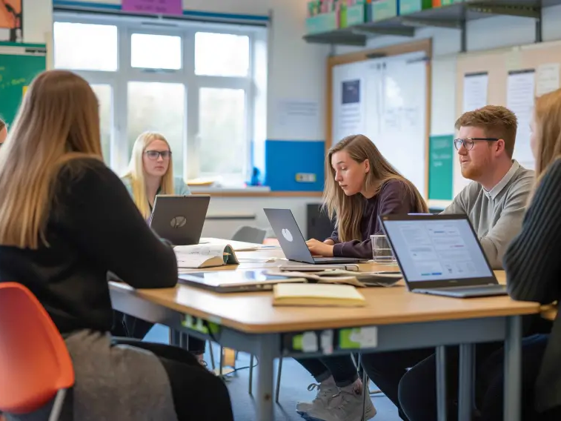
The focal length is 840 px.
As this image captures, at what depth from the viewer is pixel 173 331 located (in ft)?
10.8

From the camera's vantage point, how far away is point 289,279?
2250 mm

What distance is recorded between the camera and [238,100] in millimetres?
6657

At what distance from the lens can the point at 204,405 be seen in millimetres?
1956

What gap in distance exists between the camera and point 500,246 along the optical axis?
265 centimetres

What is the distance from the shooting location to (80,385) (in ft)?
6.14

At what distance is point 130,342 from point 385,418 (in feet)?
5.19

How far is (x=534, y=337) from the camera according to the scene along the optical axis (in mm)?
2247

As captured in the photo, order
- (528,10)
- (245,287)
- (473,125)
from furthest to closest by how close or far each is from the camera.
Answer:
1. (528,10)
2. (473,125)
3. (245,287)

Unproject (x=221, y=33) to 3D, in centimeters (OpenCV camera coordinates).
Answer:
(-46, -136, 649)

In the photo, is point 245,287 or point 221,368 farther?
point 221,368

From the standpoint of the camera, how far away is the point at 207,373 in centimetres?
200

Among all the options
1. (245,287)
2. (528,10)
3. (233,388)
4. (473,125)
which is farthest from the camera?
(528,10)

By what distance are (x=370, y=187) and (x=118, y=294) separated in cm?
140

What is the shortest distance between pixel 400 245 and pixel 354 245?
35.3 inches

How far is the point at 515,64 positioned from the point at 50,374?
12.9 ft

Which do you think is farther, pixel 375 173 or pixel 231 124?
pixel 231 124

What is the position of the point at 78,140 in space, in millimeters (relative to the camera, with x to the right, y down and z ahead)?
(-475, -165, 1987)

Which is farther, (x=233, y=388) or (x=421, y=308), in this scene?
(x=233, y=388)

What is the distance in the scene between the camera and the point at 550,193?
1.96 meters

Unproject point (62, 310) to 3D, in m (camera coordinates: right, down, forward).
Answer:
(-0.50, 0.23, 1.94)

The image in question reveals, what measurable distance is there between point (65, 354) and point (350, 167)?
5.89 ft

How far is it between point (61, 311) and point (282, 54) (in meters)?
4.77
